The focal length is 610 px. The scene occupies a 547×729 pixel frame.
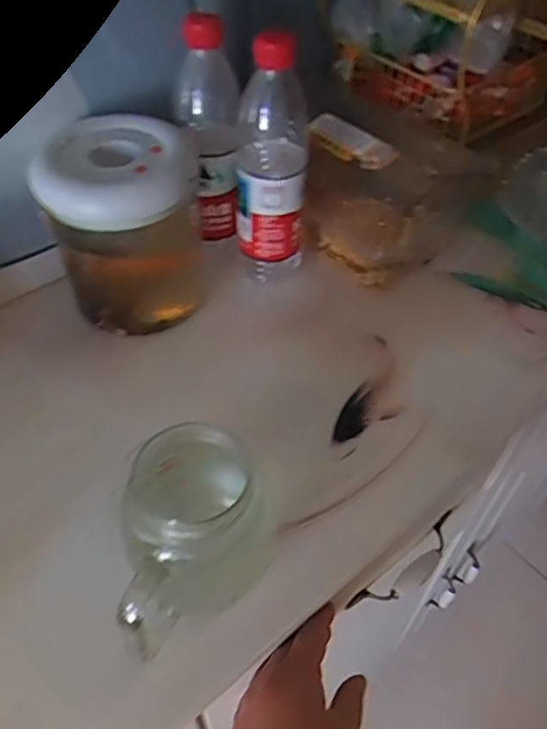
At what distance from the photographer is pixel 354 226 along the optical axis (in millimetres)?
598

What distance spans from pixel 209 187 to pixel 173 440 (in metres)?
0.296

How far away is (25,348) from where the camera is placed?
0.600 metres

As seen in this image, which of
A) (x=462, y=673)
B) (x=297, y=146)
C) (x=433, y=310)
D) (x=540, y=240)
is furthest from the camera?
(x=462, y=673)

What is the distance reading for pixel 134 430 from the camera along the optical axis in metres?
0.627

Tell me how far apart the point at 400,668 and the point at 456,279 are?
0.852 meters

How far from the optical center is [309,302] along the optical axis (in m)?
0.643

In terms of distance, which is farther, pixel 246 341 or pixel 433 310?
pixel 246 341

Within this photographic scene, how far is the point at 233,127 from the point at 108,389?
0.282 metres

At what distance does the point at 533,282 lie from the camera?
24.81 inches

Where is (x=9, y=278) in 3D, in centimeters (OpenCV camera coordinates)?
(-25.5, -8.3, 58.2)

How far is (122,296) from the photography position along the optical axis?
21.87 inches

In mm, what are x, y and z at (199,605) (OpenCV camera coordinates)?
(-45, 147, 370)

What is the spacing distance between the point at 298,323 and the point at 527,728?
3.080ft

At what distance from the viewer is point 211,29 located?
0.485 metres

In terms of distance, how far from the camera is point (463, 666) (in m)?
1.145

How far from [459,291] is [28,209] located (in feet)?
1.352

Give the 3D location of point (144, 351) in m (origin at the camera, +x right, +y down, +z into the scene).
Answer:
(-0.134, -0.013, 0.627)

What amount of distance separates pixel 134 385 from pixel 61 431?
85mm

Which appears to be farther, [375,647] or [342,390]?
[375,647]

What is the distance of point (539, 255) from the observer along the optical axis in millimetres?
673

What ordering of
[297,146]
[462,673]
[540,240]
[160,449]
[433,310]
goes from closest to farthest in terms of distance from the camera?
[160,449], [297,146], [433,310], [540,240], [462,673]

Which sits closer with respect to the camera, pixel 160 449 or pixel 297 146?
pixel 160 449
